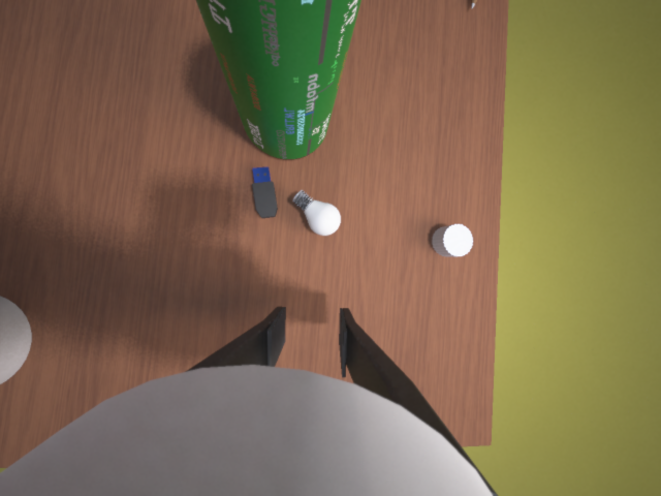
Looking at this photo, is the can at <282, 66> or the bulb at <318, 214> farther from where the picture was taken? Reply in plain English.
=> Between the can at <282, 66> and the bulb at <318, 214>, the object deeper in the scene is the bulb.
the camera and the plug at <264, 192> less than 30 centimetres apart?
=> yes
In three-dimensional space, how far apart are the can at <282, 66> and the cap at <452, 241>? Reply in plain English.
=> As the crow flies, the can at <282, 66> to the cap at <452, 241> is 16.4 centimetres.
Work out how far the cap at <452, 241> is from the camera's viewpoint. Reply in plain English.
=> In camera coordinates, the cap at <452, 241> has a depth of 18.6 centimetres.
